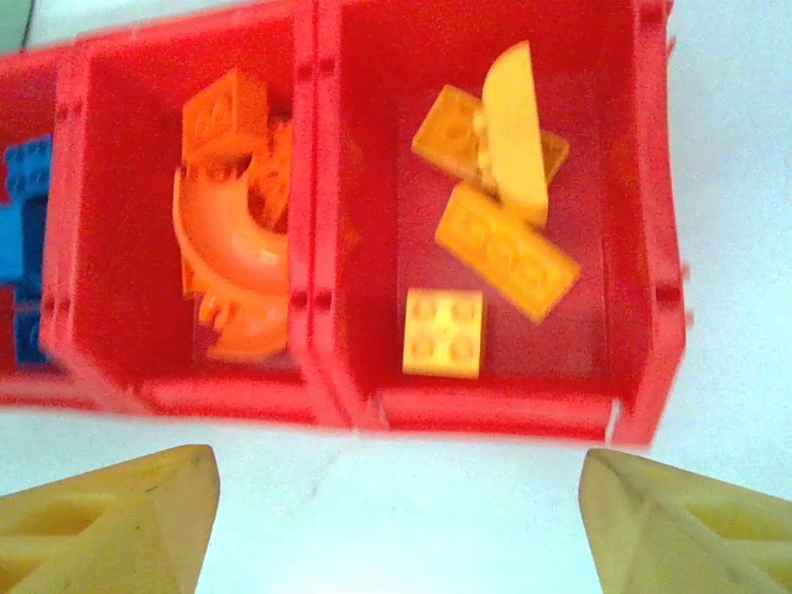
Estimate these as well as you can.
Using the yellow bricks as the origin, is the bins near x=495, y=415 up or down along the image's vertical axis?
down
Should the gripper move right or left so that it ends up closer to the bins near x=495, y=415?
right
Which side of the gripper jaws is the yellow bricks on in the image, right or left?
right
